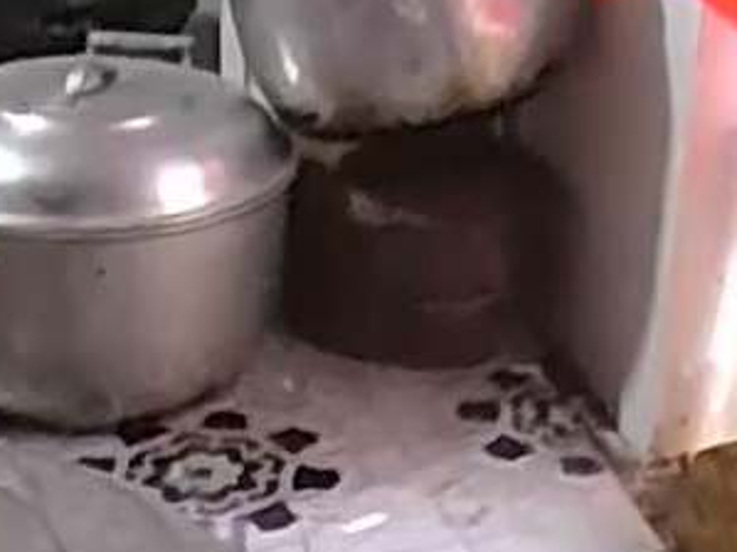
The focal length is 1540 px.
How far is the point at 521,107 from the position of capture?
1.014m

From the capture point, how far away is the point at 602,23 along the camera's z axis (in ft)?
3.184

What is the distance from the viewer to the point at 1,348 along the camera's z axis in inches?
38.57

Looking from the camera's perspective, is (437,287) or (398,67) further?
(437,287)

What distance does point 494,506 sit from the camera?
0.930m

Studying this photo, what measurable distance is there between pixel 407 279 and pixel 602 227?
0.138 meters

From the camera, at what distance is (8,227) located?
3.008 feet

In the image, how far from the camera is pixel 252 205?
3.184ft

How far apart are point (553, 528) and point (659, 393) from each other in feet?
0.550

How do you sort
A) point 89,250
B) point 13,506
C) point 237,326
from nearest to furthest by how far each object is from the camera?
point 13,506, point 89,250, point 237,326

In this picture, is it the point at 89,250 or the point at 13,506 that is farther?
the point at 89,250

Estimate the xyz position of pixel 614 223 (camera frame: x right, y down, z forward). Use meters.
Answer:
(0.168, -0.036, 1.052)

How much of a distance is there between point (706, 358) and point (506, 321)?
144 millimetres

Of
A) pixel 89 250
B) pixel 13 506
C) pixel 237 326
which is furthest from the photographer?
pixel 237 326

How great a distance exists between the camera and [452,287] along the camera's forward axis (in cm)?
107.1

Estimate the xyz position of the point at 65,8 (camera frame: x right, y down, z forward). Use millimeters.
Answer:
(-421, -371, 2110)

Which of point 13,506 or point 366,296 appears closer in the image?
point 13,506

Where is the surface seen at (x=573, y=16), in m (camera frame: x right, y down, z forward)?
(0.129, -0.164, 0.964)

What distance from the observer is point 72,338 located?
942mm

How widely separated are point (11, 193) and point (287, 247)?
0.214m

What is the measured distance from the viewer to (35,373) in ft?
3.161

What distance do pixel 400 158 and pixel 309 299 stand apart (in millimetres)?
122

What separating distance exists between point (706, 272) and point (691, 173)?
0.067 m
